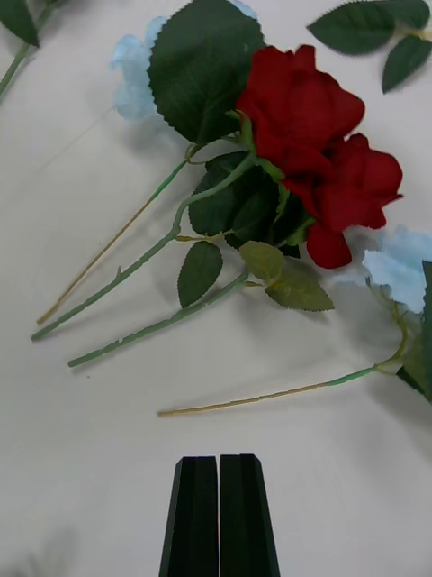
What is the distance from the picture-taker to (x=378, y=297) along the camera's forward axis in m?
0.291

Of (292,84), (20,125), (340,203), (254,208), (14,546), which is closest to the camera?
(292,84)

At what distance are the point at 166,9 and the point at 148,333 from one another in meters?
0.326

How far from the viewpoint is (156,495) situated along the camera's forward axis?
29.0 cm

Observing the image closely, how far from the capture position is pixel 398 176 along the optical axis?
240 millimetres

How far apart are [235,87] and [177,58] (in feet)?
0.149

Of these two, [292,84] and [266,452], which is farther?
[266,452]

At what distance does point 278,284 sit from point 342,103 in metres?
0.139

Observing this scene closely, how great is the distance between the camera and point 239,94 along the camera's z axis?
261 millimetres

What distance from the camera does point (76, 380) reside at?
0.311 meters

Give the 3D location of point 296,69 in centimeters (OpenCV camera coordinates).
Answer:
(5.1, -13.1, 20.9)

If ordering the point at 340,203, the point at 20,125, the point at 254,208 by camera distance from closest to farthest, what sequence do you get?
the point at 340,203
the point at 254,208
the point at 20,125

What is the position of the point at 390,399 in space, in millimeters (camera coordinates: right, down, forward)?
(143, 88, 281)

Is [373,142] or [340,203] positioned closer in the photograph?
[340,203]

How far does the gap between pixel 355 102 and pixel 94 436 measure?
0.316m

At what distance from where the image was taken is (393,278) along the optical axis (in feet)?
0.806

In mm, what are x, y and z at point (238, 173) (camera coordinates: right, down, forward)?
(19, -82, 249)

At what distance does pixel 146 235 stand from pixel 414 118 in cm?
26.2

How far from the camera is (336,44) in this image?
0.327 meters

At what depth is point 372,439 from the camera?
0.278 meters

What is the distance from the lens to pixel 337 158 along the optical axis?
240 mm

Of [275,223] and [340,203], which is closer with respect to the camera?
[340,203]

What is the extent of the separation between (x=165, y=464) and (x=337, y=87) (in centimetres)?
30.0
